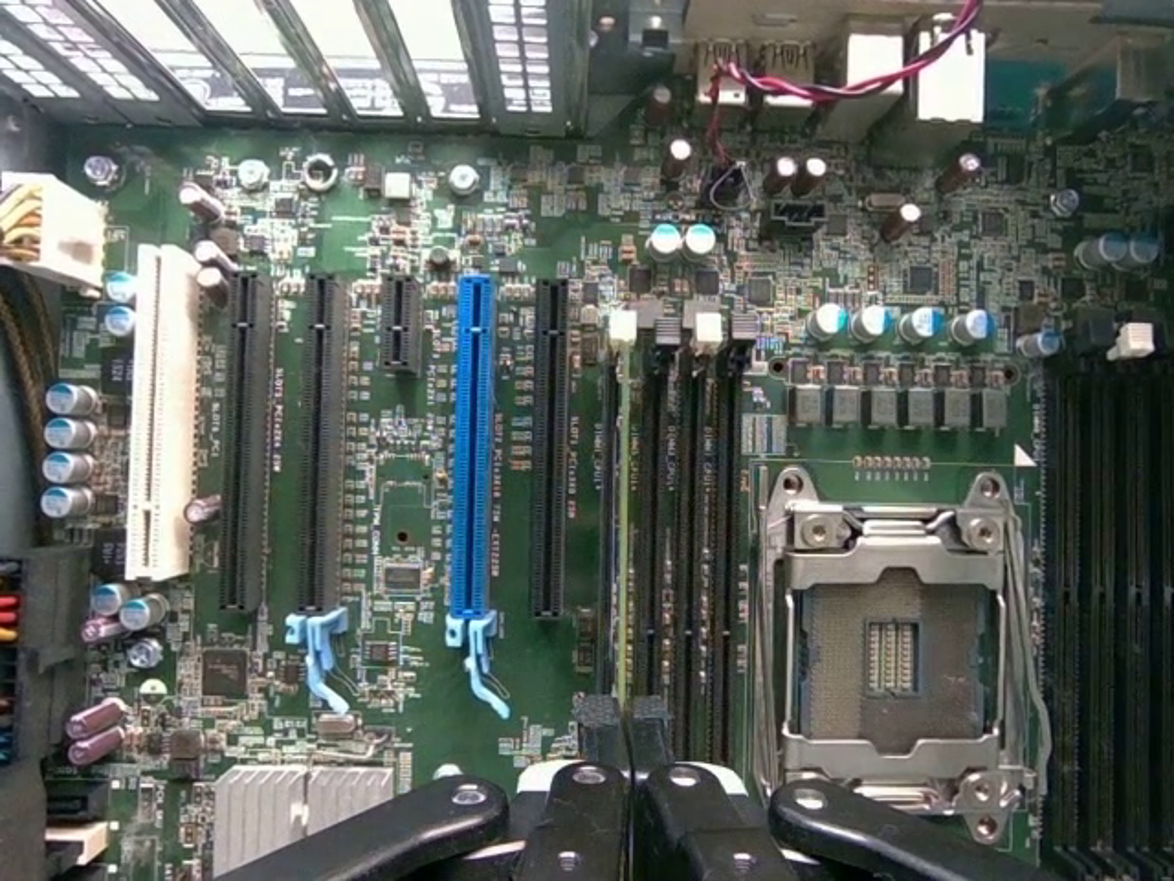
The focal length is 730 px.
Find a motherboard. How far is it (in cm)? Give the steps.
Location: (479, 432)
Edges: (43, 504), (1048, 482)
Apparent size = √((1048 − 43)² + (504 − 482)²) = 1005 px
True size ≈ 27.3 cm
Distance from the camera = focal length × true size / apparent size = 730 × 27.3 / 1005 = 19.8 cm
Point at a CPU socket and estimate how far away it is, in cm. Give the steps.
Location: (894, 669)
Edges: (754, 655), (1030, 655)
Apparent size = 1030 − 754 = 276 px
True size ≈ 7.7 cm
Distance from the camera = focal length × true size / apparent size = 730 × 7.7 / 276 = 20.4 cm
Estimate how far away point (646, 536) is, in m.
0.197
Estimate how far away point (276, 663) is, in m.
0.195
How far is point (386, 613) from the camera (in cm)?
19.7
